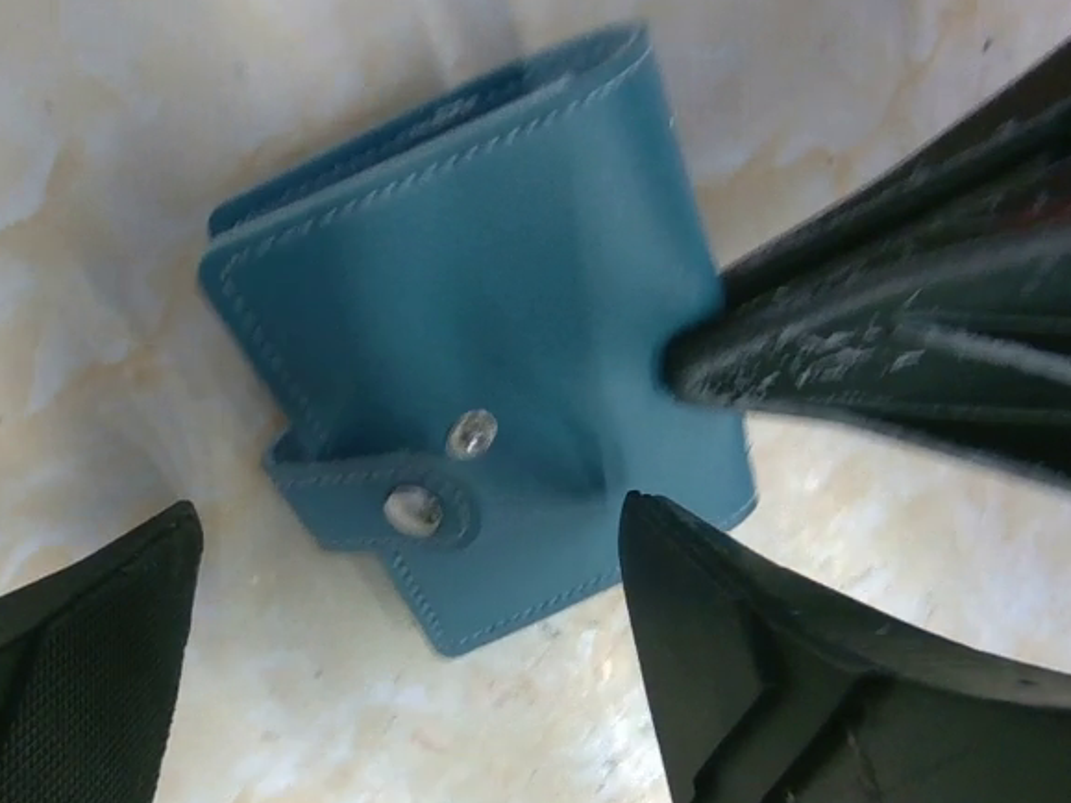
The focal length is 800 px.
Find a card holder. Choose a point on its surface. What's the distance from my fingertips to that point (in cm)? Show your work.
Where the fingertips would meet: pixel (422, 516), depth: about 14.9 cm
Card holder: pixel (455, 278), depth: about 12.7 cm
Forward = object depth - fingertip depth = 12.7 - 14.9 = -2.2 cm
Right of the fingertips: about 0.5 cm
Down from the fingertips: about -4.0 cm
Distance = sqrt(forward^2 + right^2 + down^2) = sqrt((-2.2)^2 + 0.5^2 + (-4.0)^2) = 4.6 cm
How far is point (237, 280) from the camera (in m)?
0.121
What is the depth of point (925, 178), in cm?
12.1
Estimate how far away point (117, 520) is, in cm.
15.0
